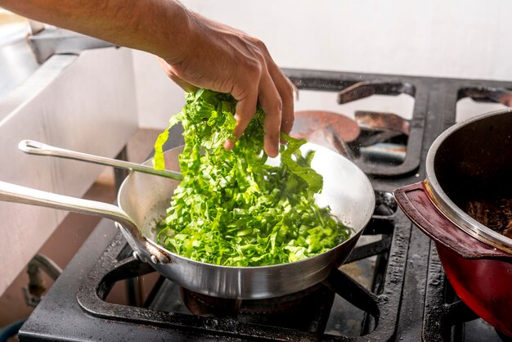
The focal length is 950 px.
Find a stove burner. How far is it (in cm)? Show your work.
Position in the image: (268, 308)
Edge pixels: (183, 302), (329, 310)
Size in the image = sqrt((329 - 183)^2 + (310 - 302)^2) = 146 px
Real size ≈ 15.5 cm
Depth = focal length * real size / size in the image = 950 * 15.5 / 146 = 100.9 cm
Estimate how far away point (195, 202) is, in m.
0.996
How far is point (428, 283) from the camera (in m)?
0.969
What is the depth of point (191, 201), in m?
1.002
